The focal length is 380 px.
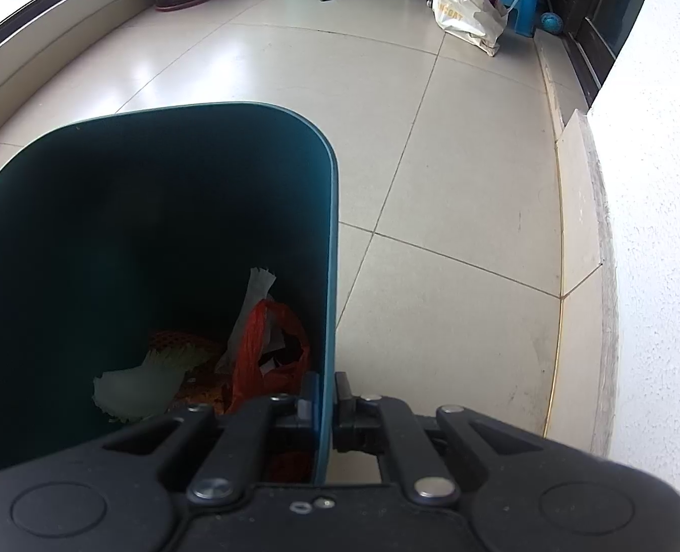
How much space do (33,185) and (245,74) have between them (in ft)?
2.026

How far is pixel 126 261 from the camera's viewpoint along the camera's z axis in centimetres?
25.3

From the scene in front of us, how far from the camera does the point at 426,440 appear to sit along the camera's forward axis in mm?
73

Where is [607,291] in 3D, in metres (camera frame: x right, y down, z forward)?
(0.294, 0.013, 0.333)

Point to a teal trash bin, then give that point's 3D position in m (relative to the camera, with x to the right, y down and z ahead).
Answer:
(181, 161), at (-0.086, -0.064, 0.185)

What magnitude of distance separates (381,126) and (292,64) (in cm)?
27.4

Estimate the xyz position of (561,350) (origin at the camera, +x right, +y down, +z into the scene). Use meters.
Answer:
(0.273, 0.088, 0.394)

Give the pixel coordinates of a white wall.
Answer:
[661, 251]

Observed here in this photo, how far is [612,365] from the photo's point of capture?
289 mm

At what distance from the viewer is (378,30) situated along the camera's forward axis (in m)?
0.795

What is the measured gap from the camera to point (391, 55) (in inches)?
28.61

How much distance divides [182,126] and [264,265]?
0.115 m

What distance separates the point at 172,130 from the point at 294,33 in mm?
800

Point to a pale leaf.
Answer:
(136, 393)

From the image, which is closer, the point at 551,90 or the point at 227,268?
the point at 227,268

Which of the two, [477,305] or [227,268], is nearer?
[227,268]

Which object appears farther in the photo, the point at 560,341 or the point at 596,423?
the point at 560,341

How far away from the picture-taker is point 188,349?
1.040 feet

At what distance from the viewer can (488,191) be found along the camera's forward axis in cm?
52.9

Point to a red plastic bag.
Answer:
[268,352]

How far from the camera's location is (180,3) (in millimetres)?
885
